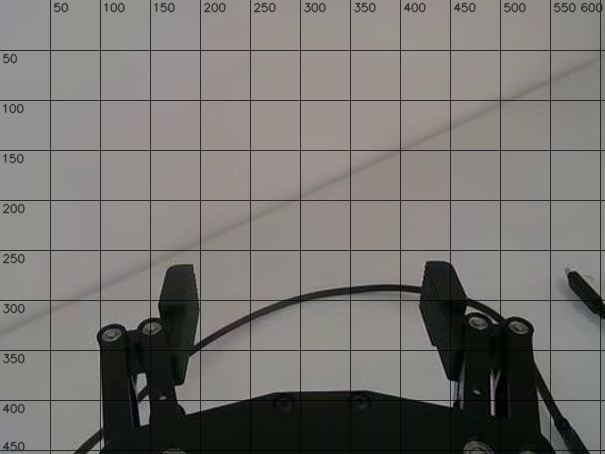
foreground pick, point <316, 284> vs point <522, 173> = point <316, 284>
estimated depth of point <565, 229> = 40.5 cm
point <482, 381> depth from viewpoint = 12.9 cm
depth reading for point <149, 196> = 44.2 cm
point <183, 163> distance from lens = 44.9 cm
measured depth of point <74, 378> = 36.5 cm
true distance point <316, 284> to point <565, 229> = 19.6 cm
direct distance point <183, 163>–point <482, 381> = 36.3 cm
